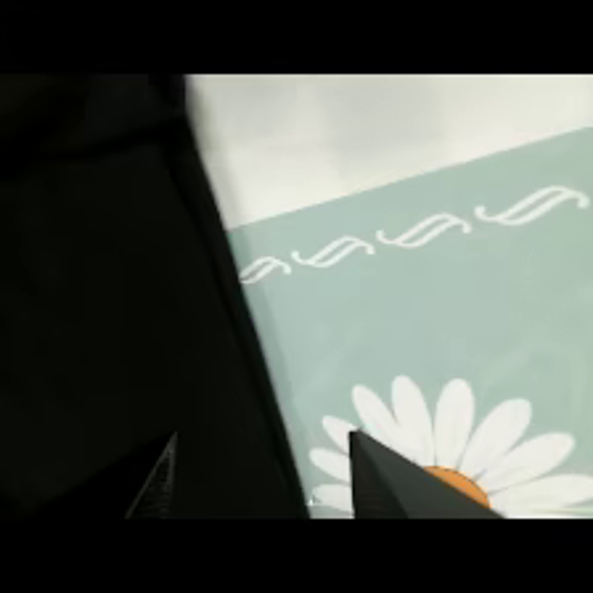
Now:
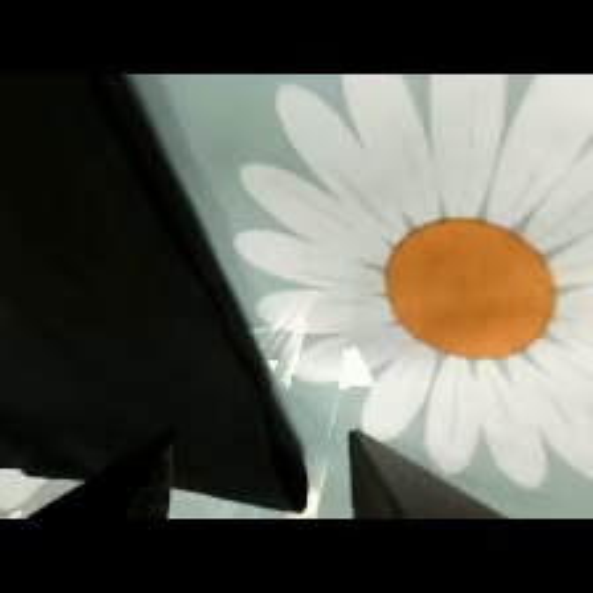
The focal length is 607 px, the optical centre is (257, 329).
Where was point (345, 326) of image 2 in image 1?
hidden
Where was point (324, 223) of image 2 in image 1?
hidden
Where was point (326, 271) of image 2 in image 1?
hidden
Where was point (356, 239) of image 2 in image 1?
hidden
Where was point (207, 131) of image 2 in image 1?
[298, 369]
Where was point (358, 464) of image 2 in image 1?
on the gripper
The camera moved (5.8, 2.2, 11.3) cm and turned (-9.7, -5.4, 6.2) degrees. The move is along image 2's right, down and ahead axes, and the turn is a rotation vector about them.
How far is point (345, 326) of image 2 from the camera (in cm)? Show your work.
In image 1: hidden, so can't triangulate
Depth by eye ≈ 18.8 cm
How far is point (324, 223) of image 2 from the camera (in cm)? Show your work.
In image 1: hidden, so can't triangulate
Depth by eye ≈ 16.8 cm
